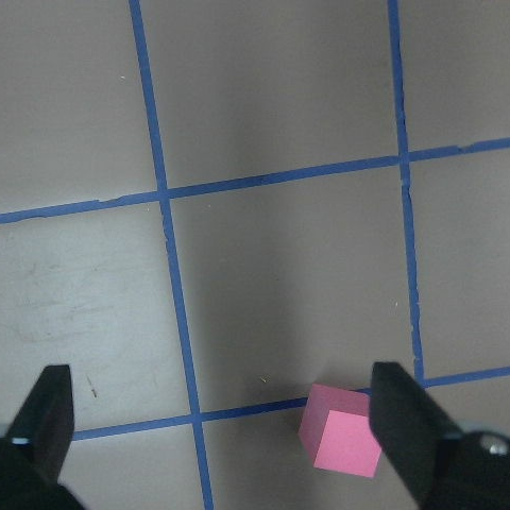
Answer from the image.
Distance from the fingertips to the pink cube at pixel (338, 440): 36.5 centimetres.
